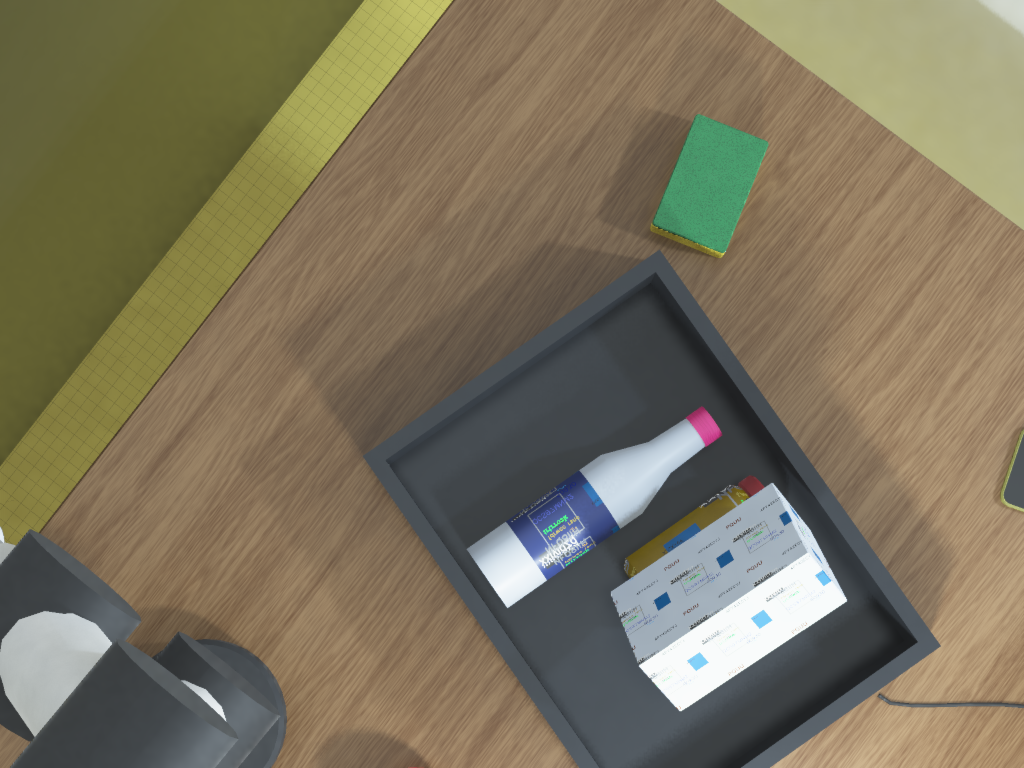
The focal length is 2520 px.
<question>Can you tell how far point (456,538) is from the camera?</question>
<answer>Approx. 2.15 m</answer>
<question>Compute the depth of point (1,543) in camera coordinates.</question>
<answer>Approx. 1.85 m</answer>
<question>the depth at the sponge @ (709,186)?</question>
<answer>Approx. 2.14 m</answer>
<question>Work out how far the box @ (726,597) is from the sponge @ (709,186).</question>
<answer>Approx. 0.37 m</answer>
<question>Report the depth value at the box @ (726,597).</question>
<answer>Approx. 1.97 m</answer>
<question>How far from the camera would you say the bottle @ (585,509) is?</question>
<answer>Approx. 2.09 m</answer>
